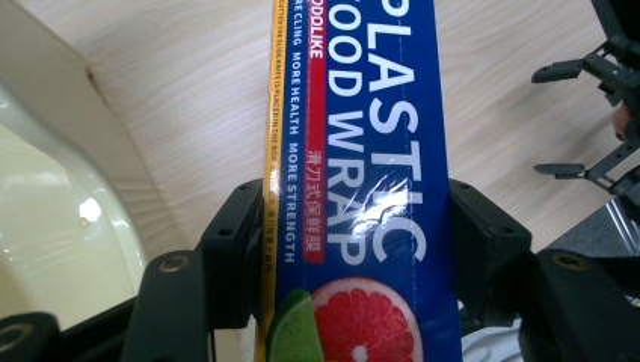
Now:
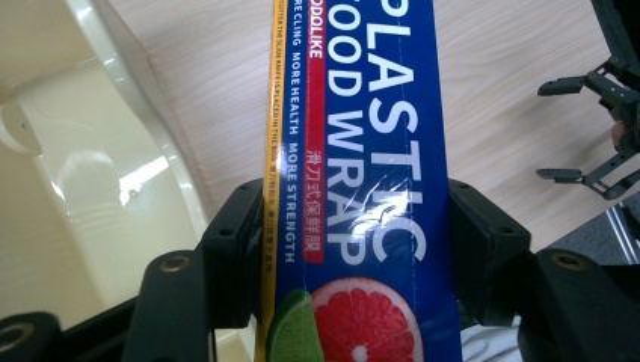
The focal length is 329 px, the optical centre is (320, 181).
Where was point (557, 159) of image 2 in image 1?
[554, 150]
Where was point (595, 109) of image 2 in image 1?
[591, 94]
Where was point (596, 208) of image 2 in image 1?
[597, 203]
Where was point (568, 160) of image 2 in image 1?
[565, 151]
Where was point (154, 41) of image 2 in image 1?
[96, 47]
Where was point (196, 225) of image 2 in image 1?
[134, 271]
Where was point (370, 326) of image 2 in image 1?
moved
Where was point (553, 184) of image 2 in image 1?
[552, 179]
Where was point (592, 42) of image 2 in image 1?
[585, 22]
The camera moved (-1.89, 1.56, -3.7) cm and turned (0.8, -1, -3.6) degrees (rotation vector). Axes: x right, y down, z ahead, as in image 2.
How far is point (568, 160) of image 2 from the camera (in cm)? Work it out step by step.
Match in image 1: (565, 151)
Lens distortion: small
Corrected for the turn = (565, 151) rotated by (-0.8, 1, 3.6) degrees = (575, 171)
Shift in y = 171 - 160 = 11 px
Pixels from centre = 171 - 181 = -10 px
Depth = (focal length * move down - pixels from centre * move ahead) / shift = (329 * 1.56 - (-10) * (-3.7)) / 11 = (513.24 - 37) / 11 = 476.24 / 11 = 43.3 cm
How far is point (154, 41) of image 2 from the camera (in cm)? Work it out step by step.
Match in image 1: (96, 47)
Lens distortion: small
Corrected for the turn = (96, 47) rotated by (-0.8, 1, 3.6) degrees = (114, 40)
Shift in x = 114 - 154 = -40 px
Pixels from centre = 114 - 320 = -206 px
Depth = (focal length * move right - pixels from centre * move ahead) / shift = (329 * (-1.89) - (-206) * (-3.7)) / (-40) = (-621.81 - 762.2) / (-40) = -1384.01 / (-40) = 34.6 cm
